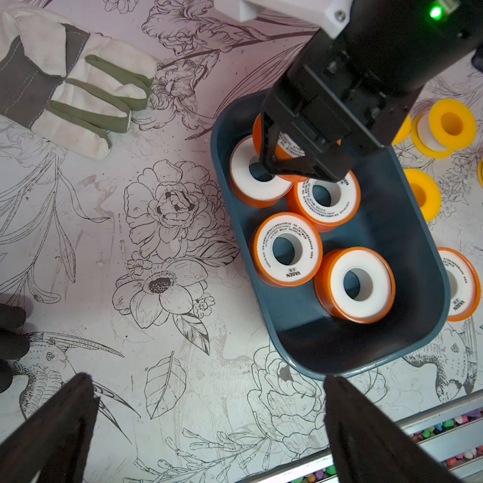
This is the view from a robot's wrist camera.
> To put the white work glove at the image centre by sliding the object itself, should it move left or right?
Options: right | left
right
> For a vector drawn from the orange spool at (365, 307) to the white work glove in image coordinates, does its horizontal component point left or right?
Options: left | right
left
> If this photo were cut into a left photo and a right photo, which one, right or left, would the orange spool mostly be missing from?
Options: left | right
left
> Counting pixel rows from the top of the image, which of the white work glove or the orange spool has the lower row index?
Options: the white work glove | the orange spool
the white work glove
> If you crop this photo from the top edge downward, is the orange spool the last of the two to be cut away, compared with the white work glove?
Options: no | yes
yes
